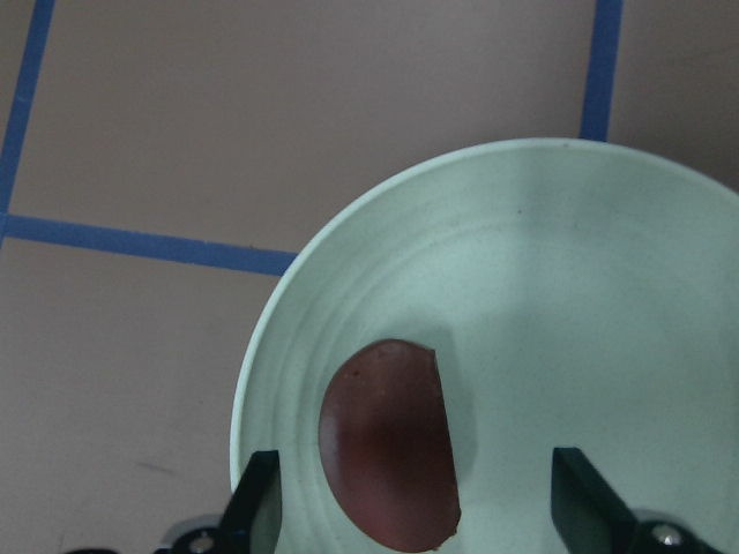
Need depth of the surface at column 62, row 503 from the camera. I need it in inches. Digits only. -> 8.3
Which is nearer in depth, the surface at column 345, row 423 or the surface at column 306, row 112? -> surface at column 345, row 423
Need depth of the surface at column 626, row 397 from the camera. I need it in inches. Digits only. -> 7.2
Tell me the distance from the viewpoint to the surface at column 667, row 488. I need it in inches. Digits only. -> 7.0
